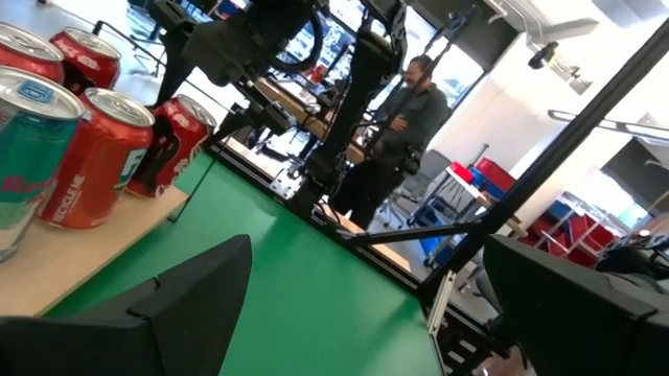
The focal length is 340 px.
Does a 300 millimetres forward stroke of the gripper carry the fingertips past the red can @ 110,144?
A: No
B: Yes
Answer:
B
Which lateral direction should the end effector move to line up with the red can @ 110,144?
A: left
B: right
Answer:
A
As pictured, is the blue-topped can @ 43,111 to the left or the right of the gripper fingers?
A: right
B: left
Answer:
B
